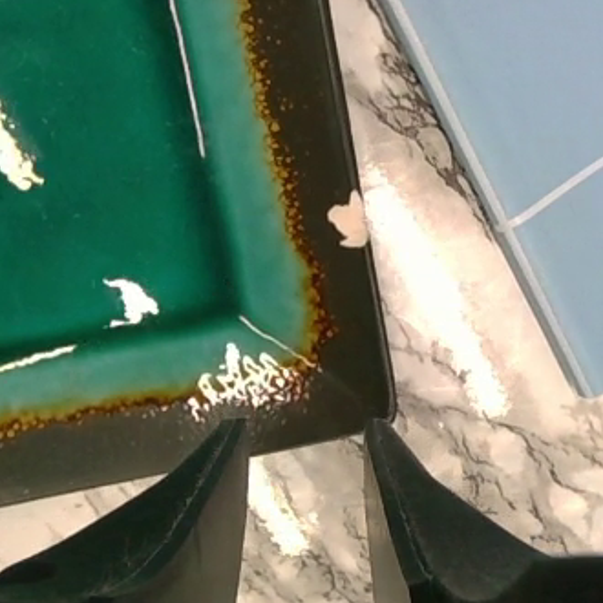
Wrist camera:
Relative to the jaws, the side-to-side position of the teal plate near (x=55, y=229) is 7.8 centimeters left.
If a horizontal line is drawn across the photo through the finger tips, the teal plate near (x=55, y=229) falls above it.
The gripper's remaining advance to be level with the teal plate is 8.7 centimeters.
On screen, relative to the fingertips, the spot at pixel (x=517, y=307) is higher.
